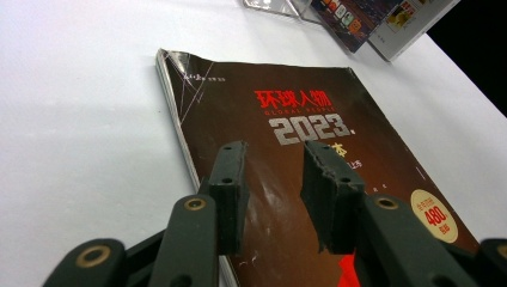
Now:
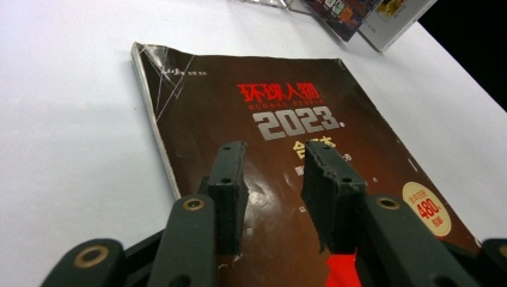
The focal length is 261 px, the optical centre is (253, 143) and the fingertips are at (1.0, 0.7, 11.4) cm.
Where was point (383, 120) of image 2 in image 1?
[392, 128]
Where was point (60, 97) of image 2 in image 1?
[91, 99]
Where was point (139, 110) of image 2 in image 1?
[164, 113]
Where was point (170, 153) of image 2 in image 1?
[194, 155]
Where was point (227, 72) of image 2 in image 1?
[244, 78]
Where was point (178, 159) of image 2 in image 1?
[201, 161]
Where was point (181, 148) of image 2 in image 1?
[203, 151]
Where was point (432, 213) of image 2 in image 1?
[439, 220]
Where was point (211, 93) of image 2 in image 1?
[229, 99]
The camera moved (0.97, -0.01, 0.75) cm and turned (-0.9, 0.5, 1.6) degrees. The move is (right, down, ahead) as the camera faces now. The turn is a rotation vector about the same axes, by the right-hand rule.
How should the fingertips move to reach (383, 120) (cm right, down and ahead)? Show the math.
Match in image 1: (392, 128)
Lens distortion: small
Corrected for the turn = (392, 128) rotated by (0.9, -0.5, -1.6) degrees = (389, 120)
Disparity in x = 389 - 383 = 6 px, too small to triangulate
Depth ≈ 25.1 cm
Right of the camera = (x - centre x) * depth / focal length = (383 - 253) * 25.1 / 261 = 12.5 cm
Down from the camera = (y - centre y) * depth / focal length = (120 - 143) * 25.1 / 261 = -2.2 cm
From the fingertips = (right, down, depth) - fingertips = (12.5, -2.2, 25.1) - (1.0, 0.7, 11.4) = (11.5, -2.9, 13.7) cm
If I closed now, would that point be between the fingertips? no
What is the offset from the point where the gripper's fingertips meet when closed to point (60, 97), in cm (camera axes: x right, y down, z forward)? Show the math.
Match in image 1: (91, 99)
Lens distortion: small
Corrected for the turn = (91, 99) rotated by (0.9, -0.5, -1.6) degrees = (86, 99)
Disparity in x = 86 - 60 = 26 px
Pixels from centre = 86 - 253 = -167 px
Depth = (focal length * move right - pixels from centre * move ahead) / disparity = (261 * 0.97 - (-167) * 0.75) / 26 = (253.17 - (-125.25)) / 26 = 378.42 / 26 = 14.6 cm
Right of the camera ≈ -11.0 cm
Down from the camera ≈ -2.6 cm
From the fingertips = (right, down, depth) - fingertips = (-11.0, -2.6, 14.6) - (1.0, 0.7, 11.4) = (-12.0, -3.3, 3.2) cm
If I closed now, would that point be between the fingertips? no
